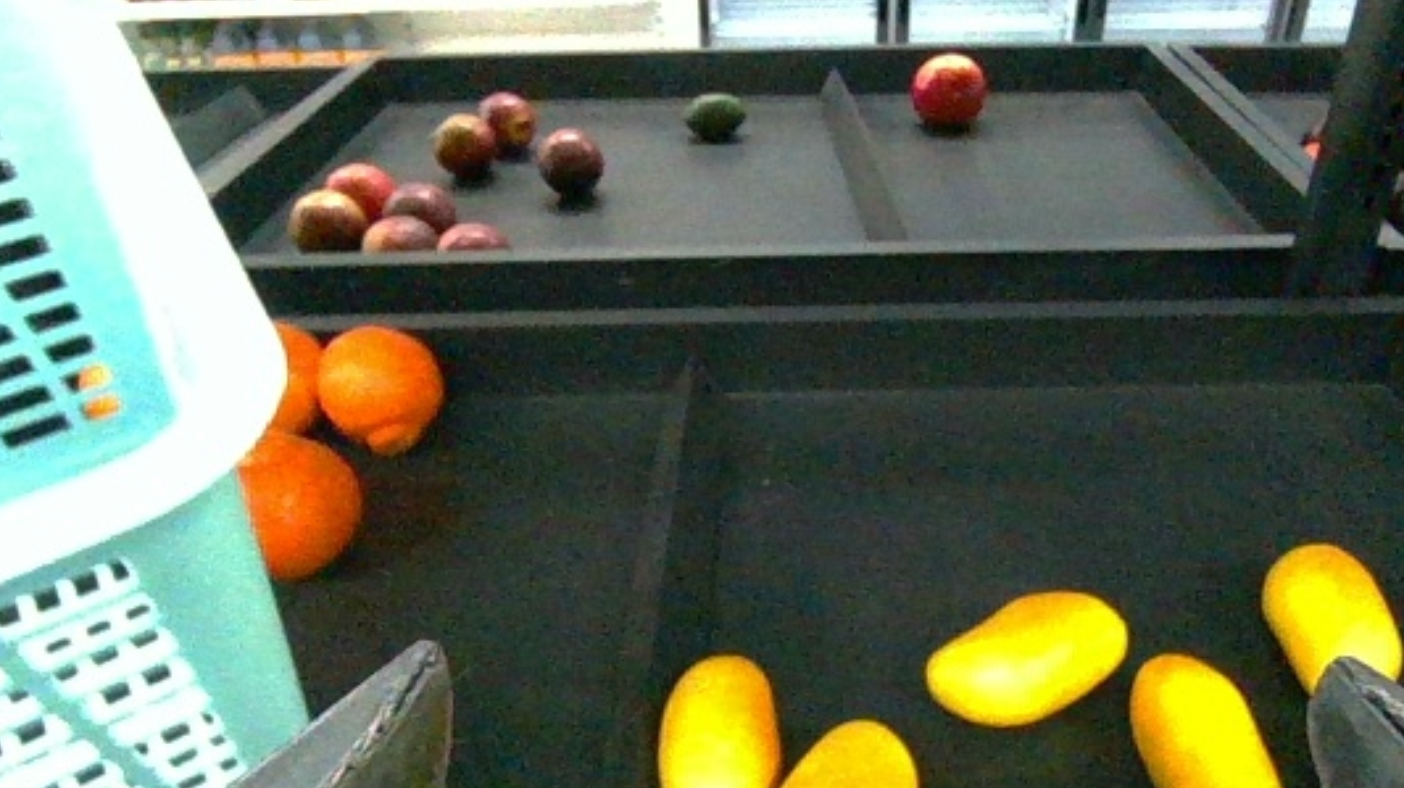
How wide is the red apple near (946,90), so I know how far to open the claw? 0.1 metres
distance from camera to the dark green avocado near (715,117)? 1.4 metres
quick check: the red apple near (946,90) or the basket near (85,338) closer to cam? the basket
